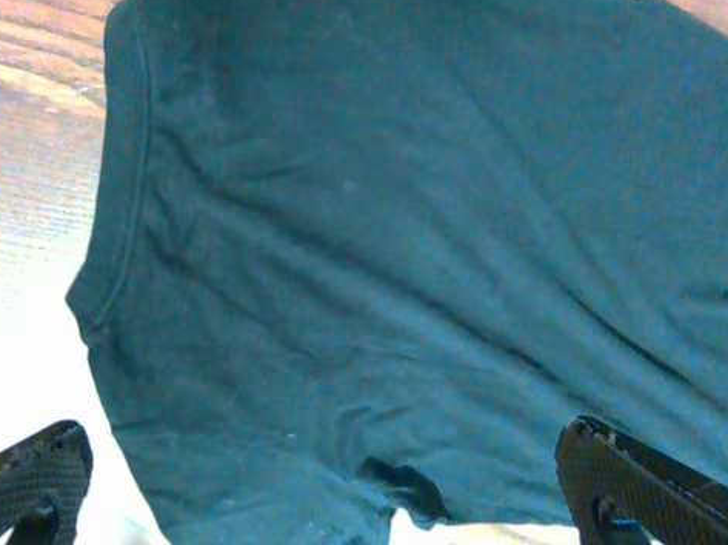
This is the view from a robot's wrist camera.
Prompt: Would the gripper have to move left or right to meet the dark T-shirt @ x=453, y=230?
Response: Right.

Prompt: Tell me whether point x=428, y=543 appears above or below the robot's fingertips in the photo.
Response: Below.

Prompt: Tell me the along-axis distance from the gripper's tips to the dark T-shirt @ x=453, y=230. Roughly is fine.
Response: About 8 inches.

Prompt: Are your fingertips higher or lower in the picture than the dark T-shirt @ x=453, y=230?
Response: Lower.

